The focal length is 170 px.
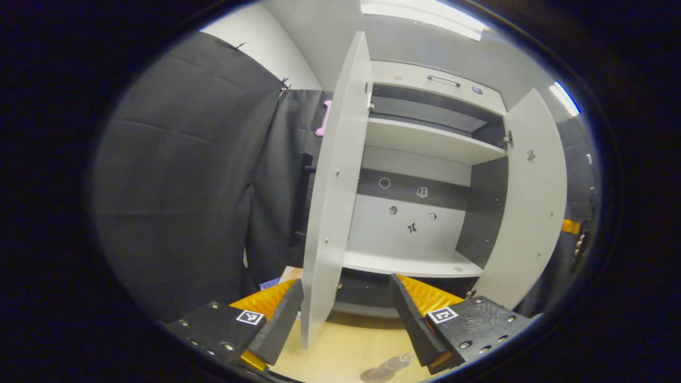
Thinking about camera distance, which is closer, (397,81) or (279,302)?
(279,302)

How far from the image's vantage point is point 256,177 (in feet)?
3.02

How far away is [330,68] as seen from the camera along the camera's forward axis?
1837mm

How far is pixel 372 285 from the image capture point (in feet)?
2.04

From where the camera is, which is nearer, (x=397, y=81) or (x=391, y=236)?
(x=397, y=81)

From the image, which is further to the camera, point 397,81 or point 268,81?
point 268,81

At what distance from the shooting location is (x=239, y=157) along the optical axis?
811 millimetres

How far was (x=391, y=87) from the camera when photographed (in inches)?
17.01

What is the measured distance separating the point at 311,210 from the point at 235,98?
39.69 inches

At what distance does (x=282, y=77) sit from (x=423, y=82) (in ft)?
4.78

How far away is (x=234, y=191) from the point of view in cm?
79.1

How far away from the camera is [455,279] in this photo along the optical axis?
0.49 meters

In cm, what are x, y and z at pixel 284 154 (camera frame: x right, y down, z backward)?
(-33.9, -27.6, -96.0)

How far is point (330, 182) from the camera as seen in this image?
19.0cm

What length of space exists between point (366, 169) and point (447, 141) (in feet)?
1.15

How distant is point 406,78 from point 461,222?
2.295 ft

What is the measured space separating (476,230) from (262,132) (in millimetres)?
1265

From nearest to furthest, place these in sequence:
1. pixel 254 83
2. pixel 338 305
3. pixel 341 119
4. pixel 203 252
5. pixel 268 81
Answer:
1. pixel 341 119
2. pixel 338 305
3. pixel 203 252
4. pixel 254 83
5. pixel 268 81

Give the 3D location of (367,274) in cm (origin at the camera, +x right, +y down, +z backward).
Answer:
(12.3, 41.4, -69.8)

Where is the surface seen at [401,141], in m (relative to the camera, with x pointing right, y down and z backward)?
(0.216, -0.216, -0.550)

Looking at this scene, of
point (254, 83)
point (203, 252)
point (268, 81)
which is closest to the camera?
point (203, 252)

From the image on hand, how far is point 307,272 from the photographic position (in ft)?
0.60

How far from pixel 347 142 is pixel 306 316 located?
0.30 meters
